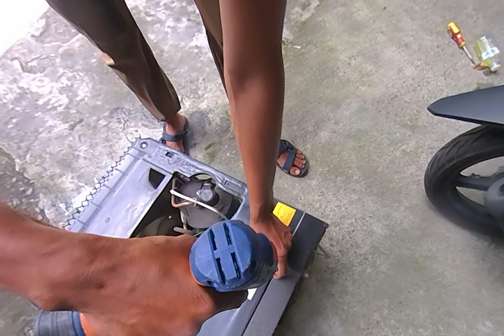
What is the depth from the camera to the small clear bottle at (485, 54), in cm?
106.7
